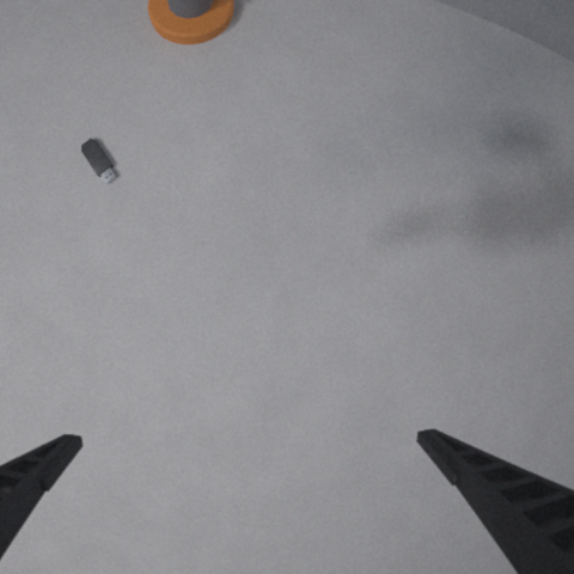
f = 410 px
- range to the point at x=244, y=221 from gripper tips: 29.3 cm
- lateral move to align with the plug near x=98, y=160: Left 14.7 cm
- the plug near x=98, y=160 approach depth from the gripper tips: 26.9 cm
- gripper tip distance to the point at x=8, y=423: 40.8 cm
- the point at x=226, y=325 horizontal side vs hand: Left
